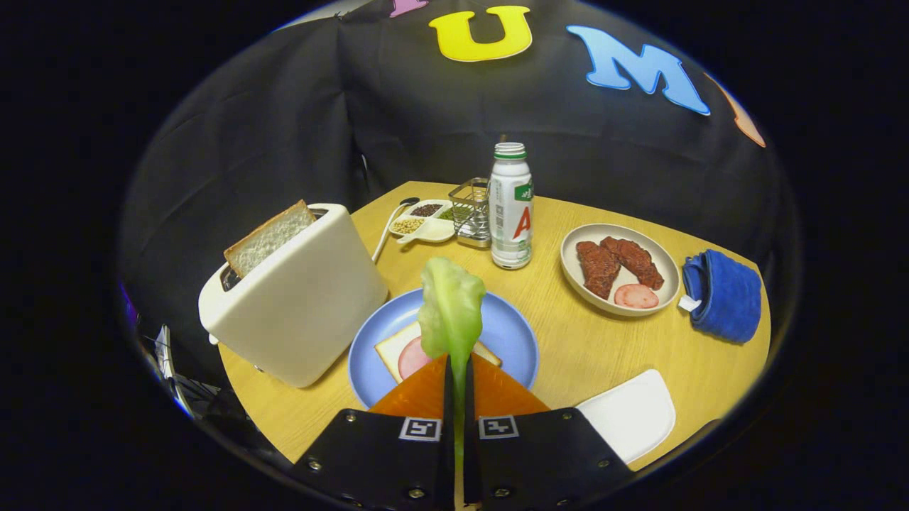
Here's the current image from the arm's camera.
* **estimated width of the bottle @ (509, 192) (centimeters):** 5.7
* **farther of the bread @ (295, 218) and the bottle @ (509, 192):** bottle
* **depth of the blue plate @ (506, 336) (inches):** 10.0
